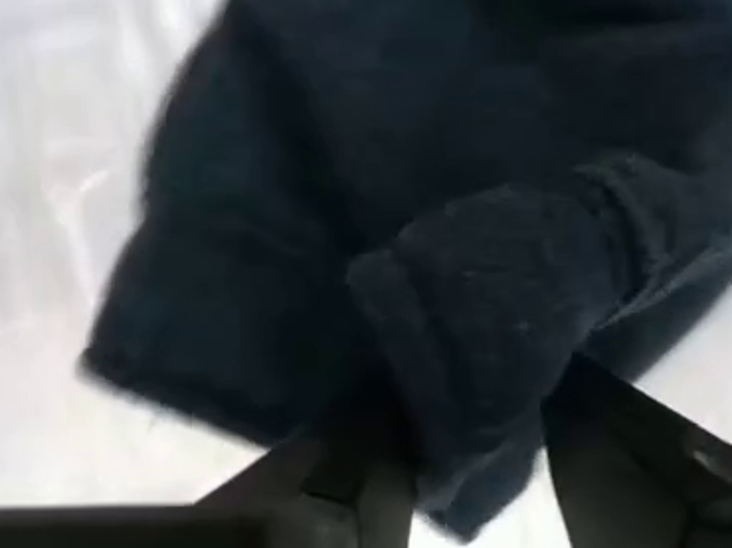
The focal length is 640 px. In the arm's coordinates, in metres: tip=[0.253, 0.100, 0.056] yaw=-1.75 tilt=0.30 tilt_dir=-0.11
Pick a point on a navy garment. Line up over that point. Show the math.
Navy garment: pixel (521, 103)
Where the gripper would land: (478, 379)
Error right in the image ≈ 0.012 m
Error up in the image ≈ 0.055 m
Image right, in the arm's axes = (cos(yaw), sin(yaw)) = (cos(-1.75), sin(-1.75)) = (-0.178, -0.984)
Image up, in the arm's axes = (-sin(yaw), cos(yaw)) = (0.984, -0.178)
Move = error right × image right + error up × image up = 0.012 × (-0.178, -0.984) + 0.055 × (0.984, -0.178) = (0.052, -0.022) m
Goal = tip + move = (0.253, 0.100) + (0.052, -0.022) = (0.305, 0.078) m
Length of the move = √(0.052² + (-0.022)²) = 0.056 m
Lined up before the move (within 0.02 m)? 0.056 ≥ 0.02, so no
